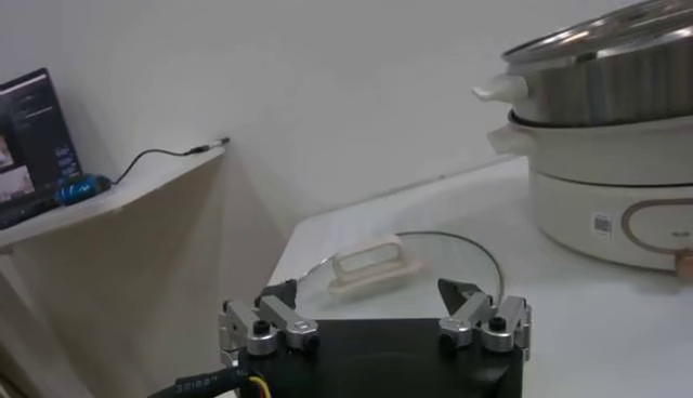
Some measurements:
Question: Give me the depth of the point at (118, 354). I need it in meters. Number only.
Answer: 1.017

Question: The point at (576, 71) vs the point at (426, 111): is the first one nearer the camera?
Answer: yes

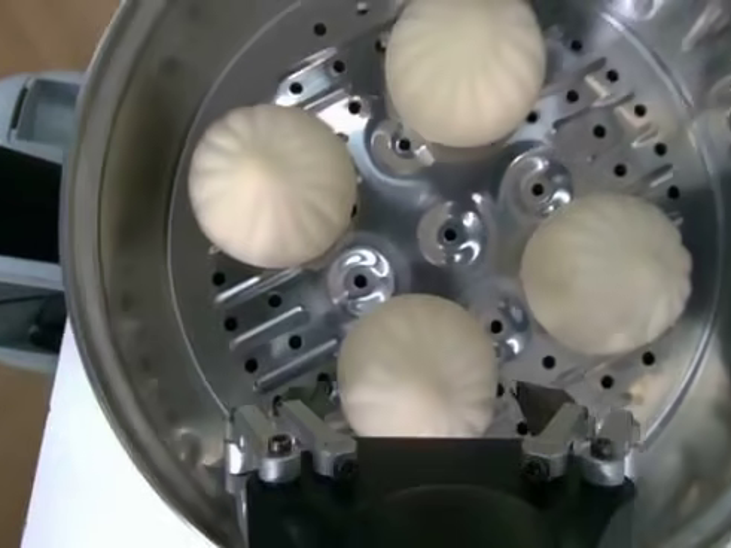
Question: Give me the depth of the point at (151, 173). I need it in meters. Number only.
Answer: 0.224

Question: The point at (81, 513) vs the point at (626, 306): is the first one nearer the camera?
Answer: no

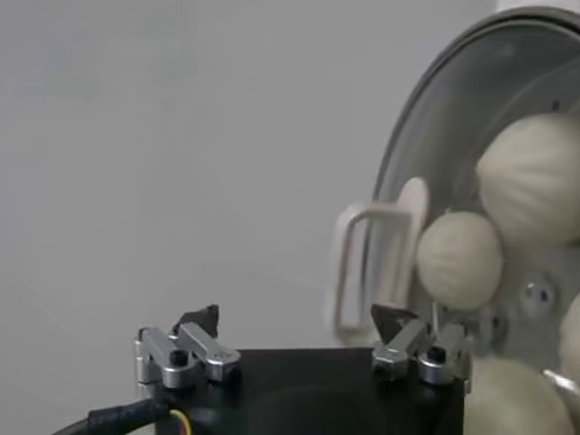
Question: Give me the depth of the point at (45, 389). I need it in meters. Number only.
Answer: 0.551

